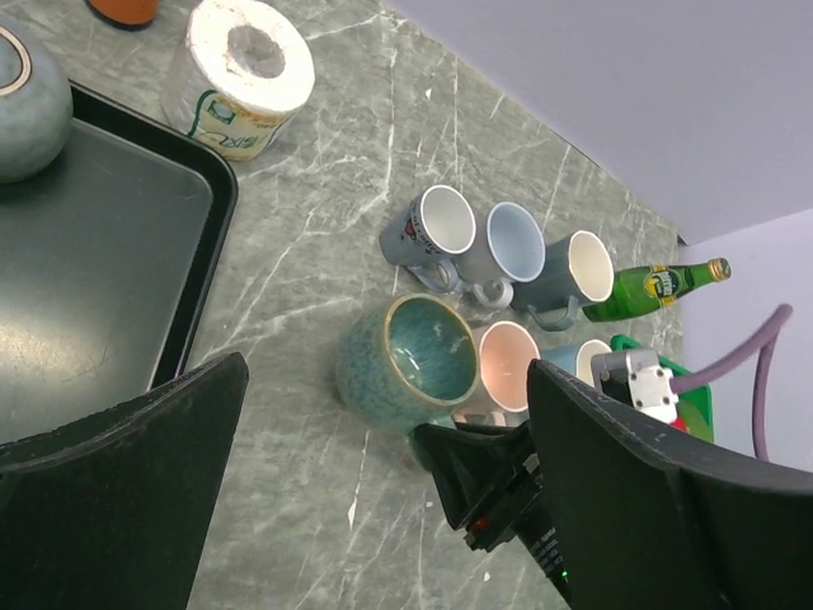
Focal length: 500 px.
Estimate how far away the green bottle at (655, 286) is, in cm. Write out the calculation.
Real span ≈ 5.3 cm
Endpoints: (652, 268), (660, 307)
Span in pixels = sqrt((660 - 652)^2 + (307 - 268)^2) = 40 px
Depth = focal length * real span / span in pixels = 500 * 5.3 / 40 = 66.2 cm
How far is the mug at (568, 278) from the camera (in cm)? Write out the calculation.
Real span ≈ 11.4 cm
Endpoints: (527, 310), (606, 250)
Span in pixels = sqrt((606 - 527)^2 + (310 - 250)^2) = 99 px
Depth = focal length * real span / span in pixels = 500 * 11.4 / 99 = 57.6 cm
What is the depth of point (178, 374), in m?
0.37
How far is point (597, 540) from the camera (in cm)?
9.4
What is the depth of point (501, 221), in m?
0.53
